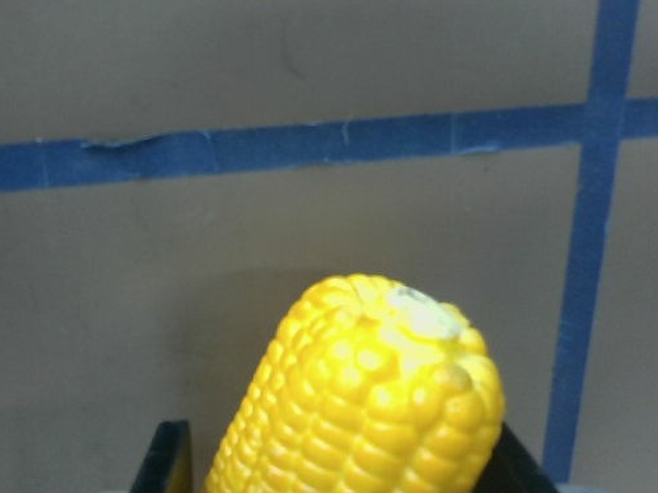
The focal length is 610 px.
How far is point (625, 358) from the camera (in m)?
0.169
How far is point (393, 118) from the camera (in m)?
0.135
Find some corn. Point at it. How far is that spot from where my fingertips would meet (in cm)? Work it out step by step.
Where the fingertips would meet: pixel (327, 445), depth ≈ 16.0 cm
Corn: pixel (365, 428), depth ≈ 10.7 cm
Ahead = object depth - fingertip depth = 10.7 - 16.0 = -5.3 cm
Right of the fingertips ≈ 0.3 cm
Down from the fingertips ≈ -2.2 cm
Distance = sqrt(ahead^2 + right^2 + down^2) = sqrt((-5.3)^2 + 0.3^2 + (-2.2)^2) = 5.7 cm
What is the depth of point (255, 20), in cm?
12.4
